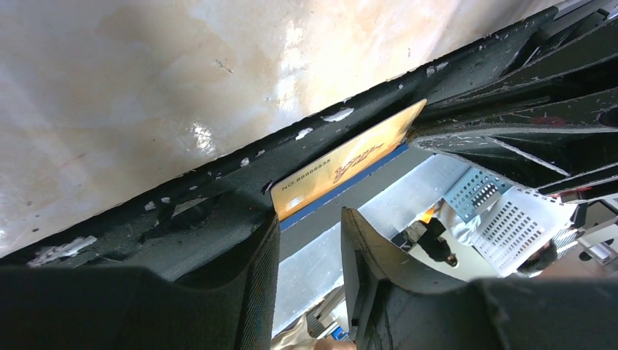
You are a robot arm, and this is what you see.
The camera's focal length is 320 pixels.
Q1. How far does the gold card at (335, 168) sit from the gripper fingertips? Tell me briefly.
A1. The Euclidean distance from the gripper fingertips to the gold card at (335, 168) is 2.5 centimeters.

